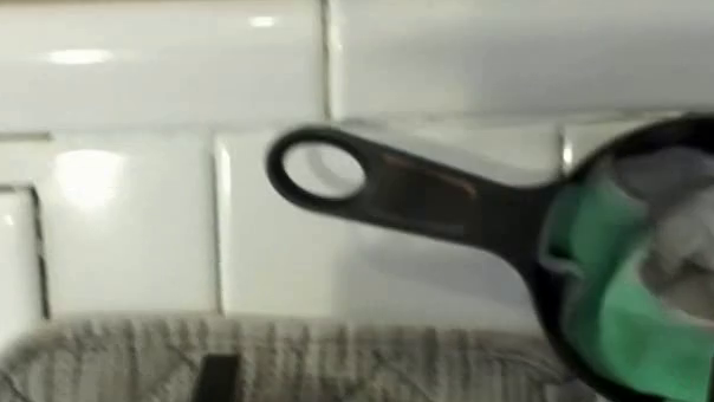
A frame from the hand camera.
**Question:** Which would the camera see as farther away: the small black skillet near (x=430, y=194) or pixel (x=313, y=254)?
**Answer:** Pixel (x=313, y=254)

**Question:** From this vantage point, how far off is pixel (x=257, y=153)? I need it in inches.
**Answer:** 11.1 inches

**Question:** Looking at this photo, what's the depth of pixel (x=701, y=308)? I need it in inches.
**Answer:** 10.1 inches

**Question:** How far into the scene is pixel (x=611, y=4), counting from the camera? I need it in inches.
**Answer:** 11.3 inches

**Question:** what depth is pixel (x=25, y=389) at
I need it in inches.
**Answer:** 10.7 inches

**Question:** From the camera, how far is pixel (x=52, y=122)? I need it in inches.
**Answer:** 11.0 inches

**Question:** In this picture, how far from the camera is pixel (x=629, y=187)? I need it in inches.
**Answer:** 10.2 inches

